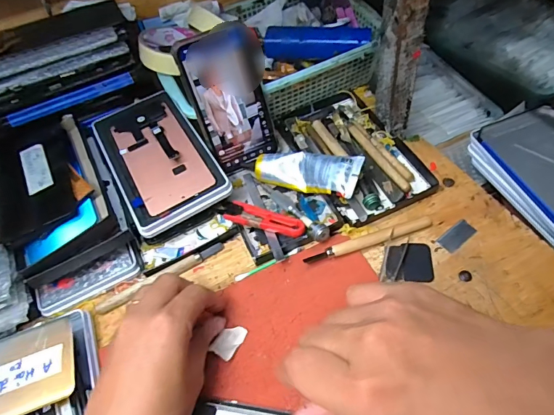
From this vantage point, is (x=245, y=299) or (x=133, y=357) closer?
(x=133, y=357)

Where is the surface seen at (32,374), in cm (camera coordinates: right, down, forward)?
(-19.7, 13.4, 32.6)

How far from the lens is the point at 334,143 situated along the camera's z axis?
451 millimetres

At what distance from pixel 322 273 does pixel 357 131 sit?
0.573ft

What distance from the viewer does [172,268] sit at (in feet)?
1.307

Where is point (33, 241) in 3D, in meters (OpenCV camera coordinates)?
(-0.232, 0.033, 0.386)

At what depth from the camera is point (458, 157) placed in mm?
524

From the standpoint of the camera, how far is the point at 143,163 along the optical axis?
434 millimetres

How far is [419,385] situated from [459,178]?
0.976 feet

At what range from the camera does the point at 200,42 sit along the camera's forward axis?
388 millimetres

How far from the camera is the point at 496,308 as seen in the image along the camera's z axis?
0.343 metres

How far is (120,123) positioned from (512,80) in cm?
57.2

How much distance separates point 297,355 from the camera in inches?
8.50

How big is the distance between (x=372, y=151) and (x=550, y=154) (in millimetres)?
185

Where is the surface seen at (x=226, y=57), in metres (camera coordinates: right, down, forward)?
(-0.050, -0.149, 0.402)

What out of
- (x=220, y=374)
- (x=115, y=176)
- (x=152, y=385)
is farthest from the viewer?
(x=115, y=176)

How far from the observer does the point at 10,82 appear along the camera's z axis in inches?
16.09

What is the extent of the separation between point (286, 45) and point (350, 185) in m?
0.213

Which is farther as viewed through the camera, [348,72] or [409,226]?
[348,72]

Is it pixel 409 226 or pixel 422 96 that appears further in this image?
pixel 422 96

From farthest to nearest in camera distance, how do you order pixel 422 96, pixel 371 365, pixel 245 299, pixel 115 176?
pixel 422 96
pixel 115 176
pixel 245 299
pixel 371 365

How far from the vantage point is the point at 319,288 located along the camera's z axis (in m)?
0.371

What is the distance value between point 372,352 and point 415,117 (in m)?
0.482
